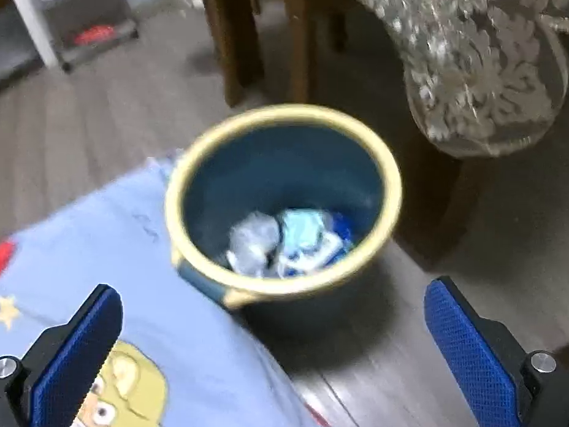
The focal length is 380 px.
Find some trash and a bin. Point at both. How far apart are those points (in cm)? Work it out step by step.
Trash: at (287, 238), depth ≈ 55.3 cm
Bin: at (287, 113), depth ≈ 49.0 cm
Difference across the image ≈ 17.4 cm
Depth difference = 55.3 − 49.0 = 6.3 cm
Total distance = √(difference across the image² + depth difference²) = √(17.4² + 6.3²) = 18.5 cm
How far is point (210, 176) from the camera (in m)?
0.484
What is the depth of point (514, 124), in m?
0.309
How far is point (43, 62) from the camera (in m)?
1.417
